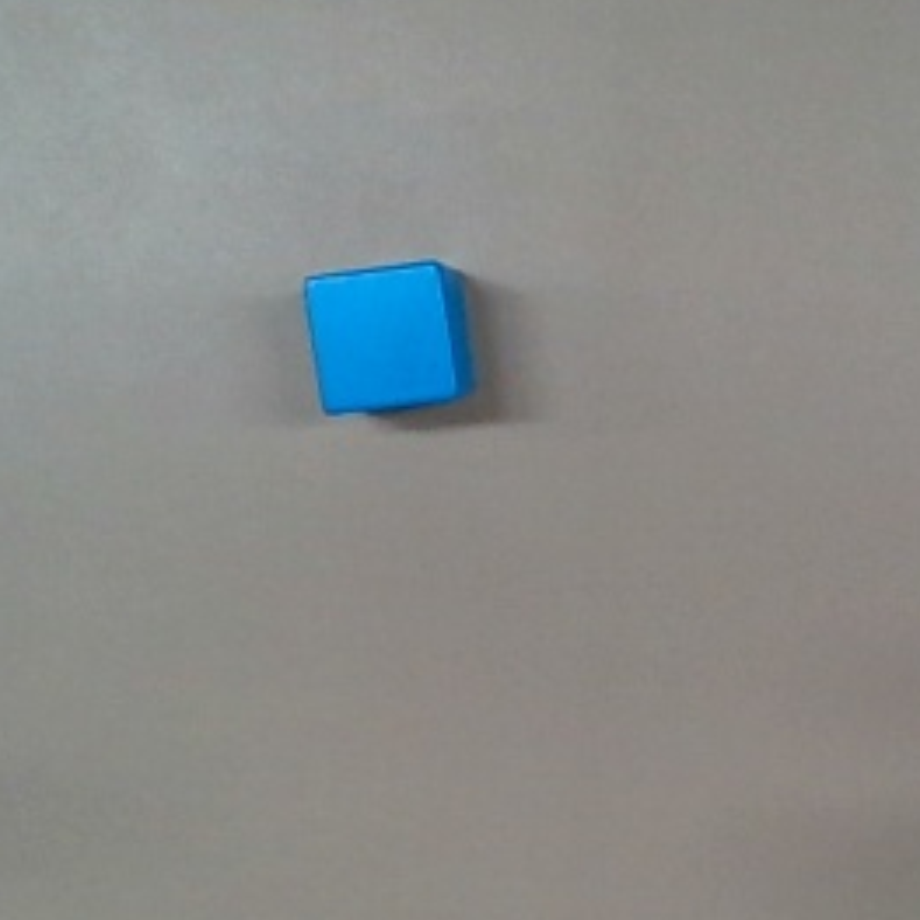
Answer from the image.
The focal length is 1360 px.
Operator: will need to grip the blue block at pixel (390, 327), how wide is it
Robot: ~56 mm
